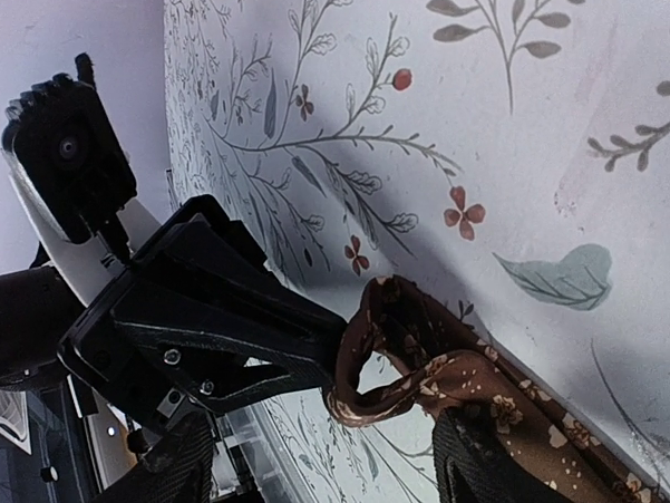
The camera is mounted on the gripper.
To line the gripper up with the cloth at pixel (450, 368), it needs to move 3.2 centimetres right.
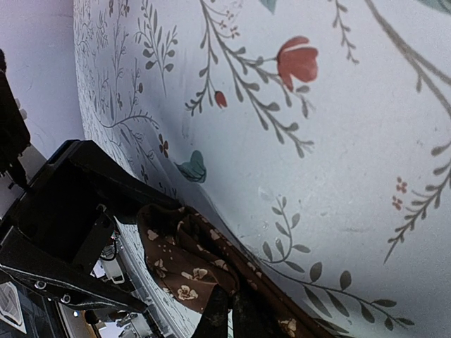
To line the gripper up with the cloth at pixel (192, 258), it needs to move 1.5 centimetres left.
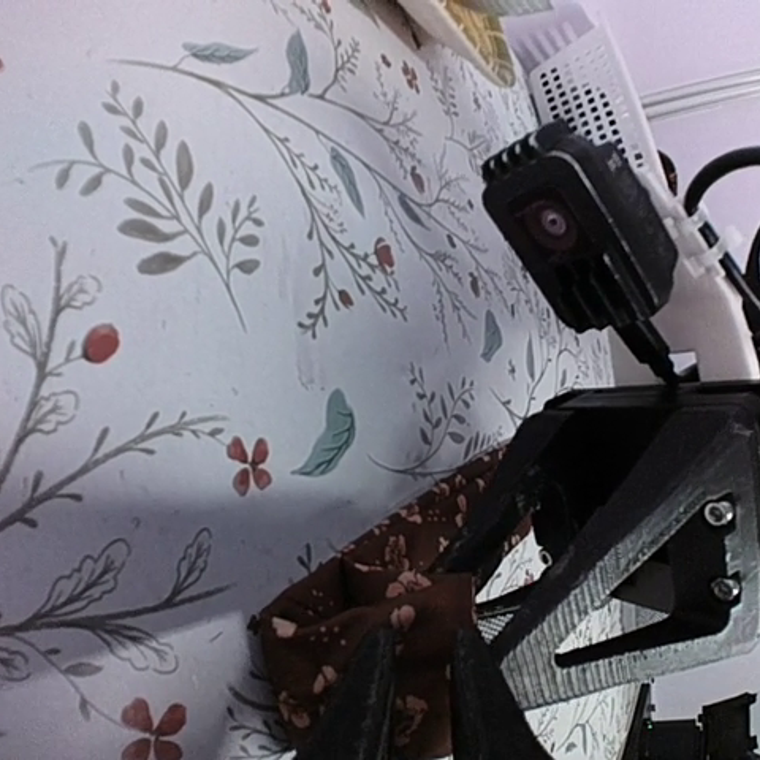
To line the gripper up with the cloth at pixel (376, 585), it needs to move 1.0 centimetres left.
